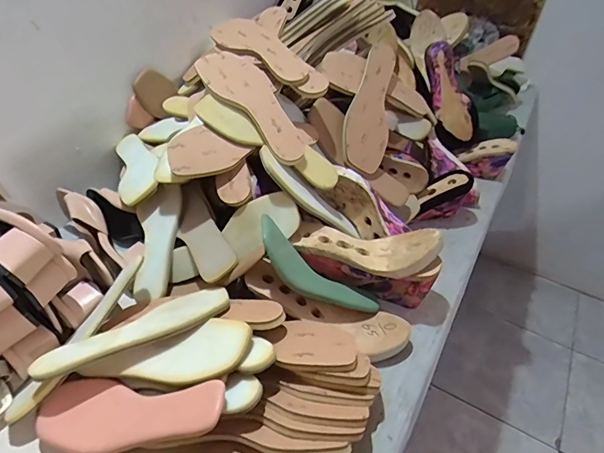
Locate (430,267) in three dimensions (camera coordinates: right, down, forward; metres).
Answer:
(0.187, 0.059, 0.614)

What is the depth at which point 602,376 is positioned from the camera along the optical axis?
136.6 centimetres

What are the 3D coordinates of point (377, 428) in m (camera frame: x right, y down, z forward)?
(0.095, 0.253, 0.532)

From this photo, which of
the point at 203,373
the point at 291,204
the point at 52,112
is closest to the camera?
the point at 203,373

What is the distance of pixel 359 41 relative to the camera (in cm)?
89.5

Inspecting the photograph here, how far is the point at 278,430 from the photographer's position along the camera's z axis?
0.486 metres

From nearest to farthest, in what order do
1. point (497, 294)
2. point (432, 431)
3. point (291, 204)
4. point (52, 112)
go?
point (291, 204)
point (52, 112)
point (432, 431)
point (497, 294)

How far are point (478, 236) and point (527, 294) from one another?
985 millimetres

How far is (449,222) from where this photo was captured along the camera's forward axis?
32.54 inches

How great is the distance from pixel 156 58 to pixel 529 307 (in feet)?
4.851

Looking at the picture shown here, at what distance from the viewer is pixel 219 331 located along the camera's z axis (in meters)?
0.524

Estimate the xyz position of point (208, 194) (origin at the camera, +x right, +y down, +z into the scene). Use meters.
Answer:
(-0.163, -0.055, 0.739)

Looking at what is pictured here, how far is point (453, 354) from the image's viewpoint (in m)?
1.412

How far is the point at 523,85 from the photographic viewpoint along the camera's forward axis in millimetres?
1264

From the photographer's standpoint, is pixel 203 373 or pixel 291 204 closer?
pixel 203 373

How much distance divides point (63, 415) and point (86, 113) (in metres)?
0.498

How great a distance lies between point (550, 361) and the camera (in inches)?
54.99

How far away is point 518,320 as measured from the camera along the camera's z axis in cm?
152.2

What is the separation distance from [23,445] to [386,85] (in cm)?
74.9

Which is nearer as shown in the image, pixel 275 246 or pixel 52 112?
pixel 275 246

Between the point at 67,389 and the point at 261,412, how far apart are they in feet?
0.796

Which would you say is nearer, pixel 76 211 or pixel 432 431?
pixel 76 211

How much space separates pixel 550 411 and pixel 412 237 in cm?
104.4
